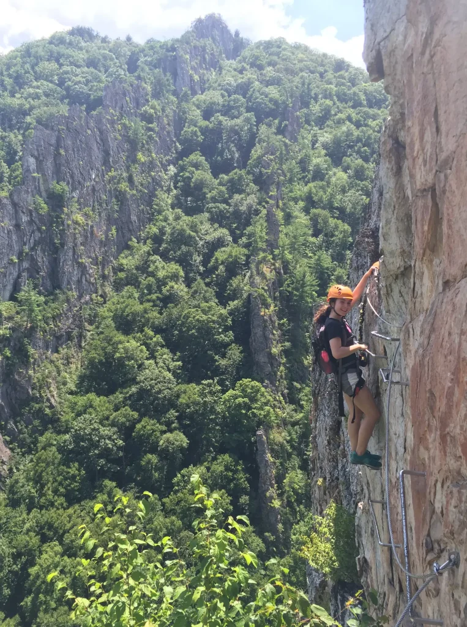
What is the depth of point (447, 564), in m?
3.473
